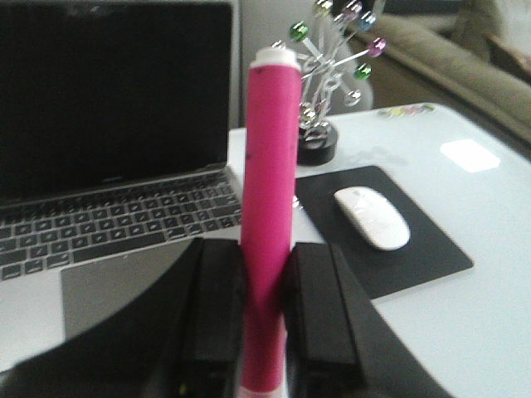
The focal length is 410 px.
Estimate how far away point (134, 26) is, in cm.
43.8
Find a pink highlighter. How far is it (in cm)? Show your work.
Pixel: (275, 84)
Edge pixels: (242, 221), (291, 224)
Span in the image = √((291 − 242)² + (224 − 221)²) = 49 px
True span ≈ 1.3 cm
Distance from the camera = focal length × true span ÷ span in the image = 410 × 1.3 ÷ 49 = 10.9 cm
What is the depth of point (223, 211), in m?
0.498
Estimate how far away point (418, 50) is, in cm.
133.5
